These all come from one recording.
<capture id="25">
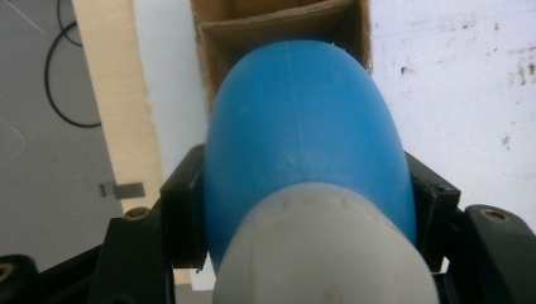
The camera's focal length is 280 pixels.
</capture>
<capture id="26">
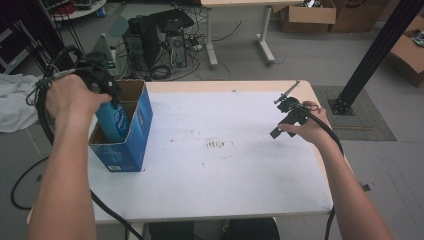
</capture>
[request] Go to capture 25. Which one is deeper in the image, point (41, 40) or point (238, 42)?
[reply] Point (41, 40) is further away.
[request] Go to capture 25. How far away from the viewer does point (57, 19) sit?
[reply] About 101.1cm.
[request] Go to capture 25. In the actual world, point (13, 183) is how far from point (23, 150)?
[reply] Roughly 15.9cm in a straight line.
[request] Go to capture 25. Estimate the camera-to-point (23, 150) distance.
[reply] Roughly 111.7cm.
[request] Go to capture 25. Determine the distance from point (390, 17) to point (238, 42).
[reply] About 20.4cm, straight-line.
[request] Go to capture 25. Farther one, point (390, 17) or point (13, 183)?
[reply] Point (13, 183), it's more distant.
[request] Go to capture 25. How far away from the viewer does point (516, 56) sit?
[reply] About 29.6cm.
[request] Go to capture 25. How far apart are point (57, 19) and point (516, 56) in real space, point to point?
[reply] Looks like 133.0cm.
